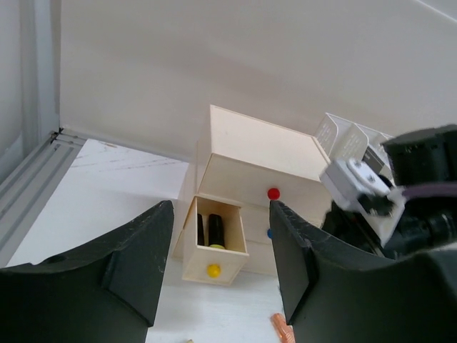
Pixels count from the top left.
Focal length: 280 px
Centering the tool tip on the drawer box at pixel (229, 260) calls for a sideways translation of 0.5cm to the right.
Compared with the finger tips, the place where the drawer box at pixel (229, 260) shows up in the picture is lower.
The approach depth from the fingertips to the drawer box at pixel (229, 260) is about 6.8cm.
